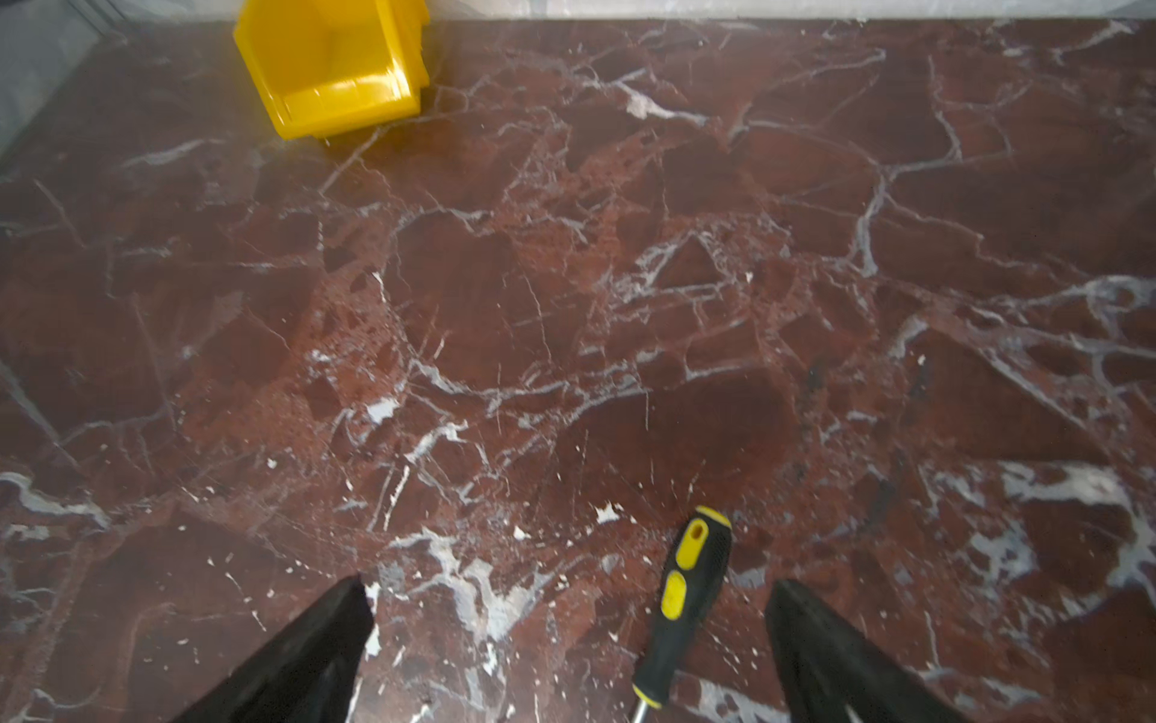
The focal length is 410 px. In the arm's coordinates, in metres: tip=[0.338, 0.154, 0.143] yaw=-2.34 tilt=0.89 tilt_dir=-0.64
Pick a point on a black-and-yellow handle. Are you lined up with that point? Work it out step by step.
Black-and-yellow handle: pixel (688, 582)
Spot straight below the gripper: (598, 573)
Offset right in the picture ≈ 0.043 m
Offset up in the picture ≈ -0.003 m
Picture right, in the arm's axes = (cos(yaw), sin(yaw)) = (cos(-2.34), sin(-2.34)) = (-0.696, -0.718)
Picture up, in the arm's axes = (-sin(yaw), cos(yaw)) = (0.718, -0.696)
Move = offset right × picture right + offset up × picture up = 0.043 × (-0.696, -0.718) + (-0.003) × (0.718, -0.696) = (-0.032, -0.029) m
New position = tip + move = (0.338, 0.154) + (-0.032, -0.029) = (0.306, 0.125) m
Length of the move = √((-0.032)² + (-0.029)²) = 0.043 m
Lined up (within 0.02 m)? 0.043 ≥ 0.02, so no
